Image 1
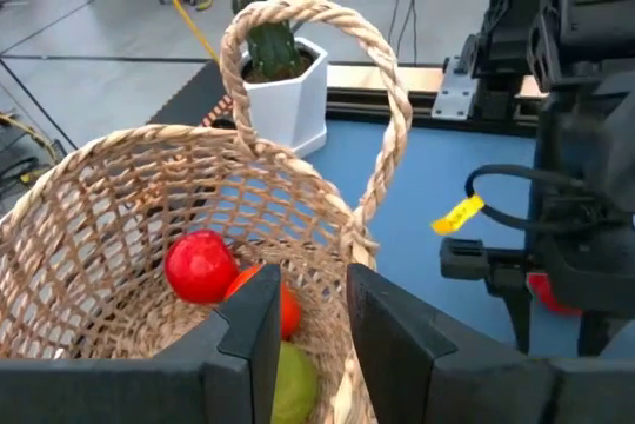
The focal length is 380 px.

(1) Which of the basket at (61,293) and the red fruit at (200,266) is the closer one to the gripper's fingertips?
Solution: the red fruit
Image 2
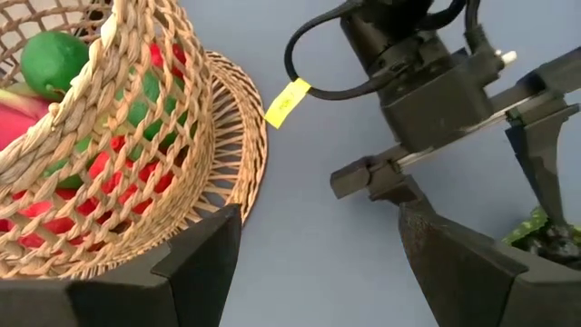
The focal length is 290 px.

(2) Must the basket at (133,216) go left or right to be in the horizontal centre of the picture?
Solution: right
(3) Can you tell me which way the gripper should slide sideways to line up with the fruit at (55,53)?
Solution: left
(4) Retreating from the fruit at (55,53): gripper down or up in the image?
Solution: down
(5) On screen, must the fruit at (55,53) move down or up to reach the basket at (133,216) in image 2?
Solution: down
